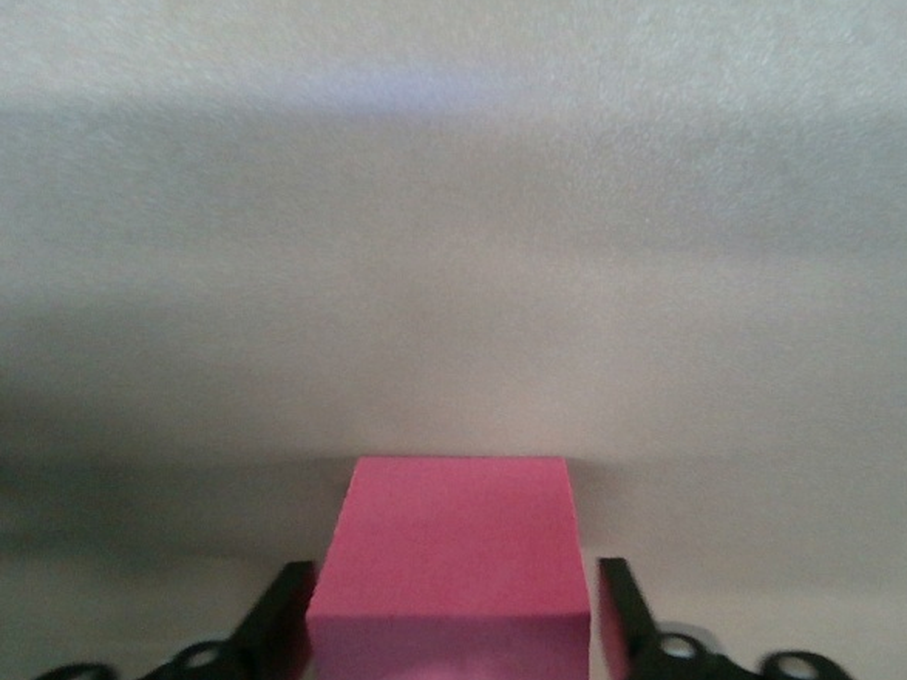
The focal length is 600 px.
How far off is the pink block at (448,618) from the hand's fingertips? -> 0.049 m in a straight line.
